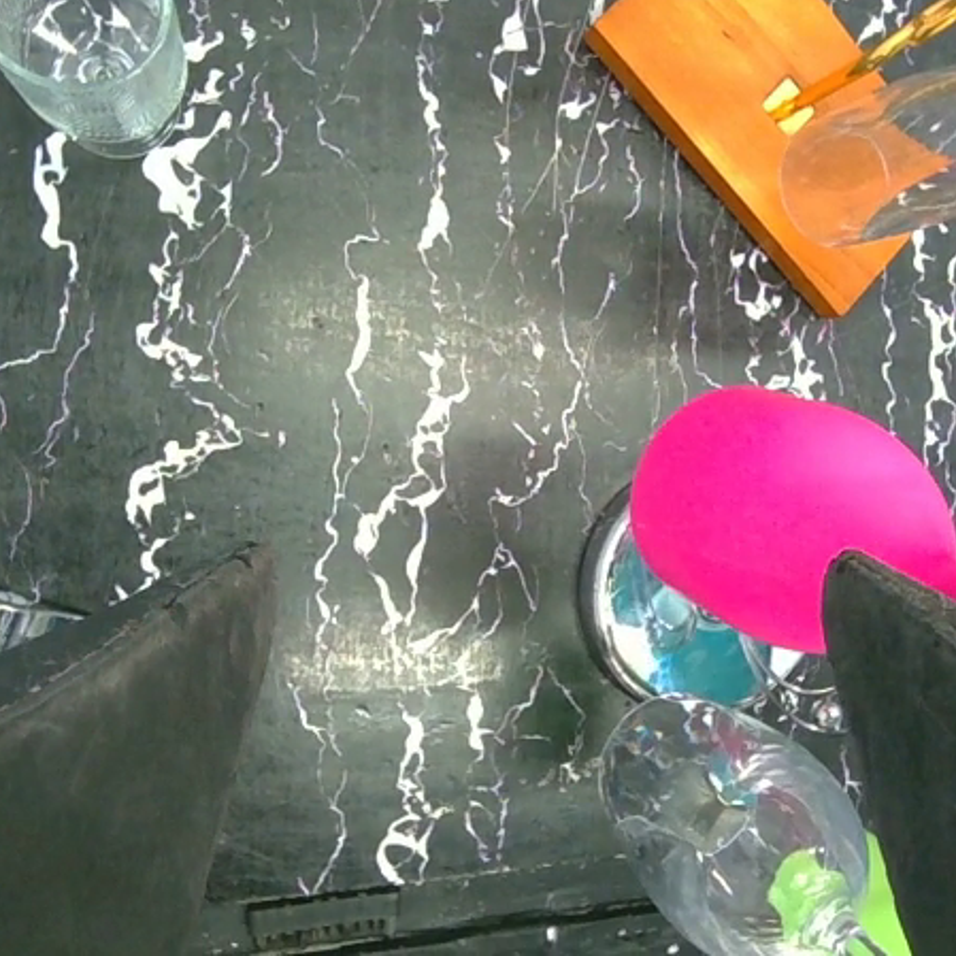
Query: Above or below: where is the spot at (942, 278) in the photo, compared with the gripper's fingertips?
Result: Above.
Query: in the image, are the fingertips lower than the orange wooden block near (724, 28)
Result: Yes.
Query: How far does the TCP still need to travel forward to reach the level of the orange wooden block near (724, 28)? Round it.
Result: Around 41cm.
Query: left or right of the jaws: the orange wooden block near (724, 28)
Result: Right.
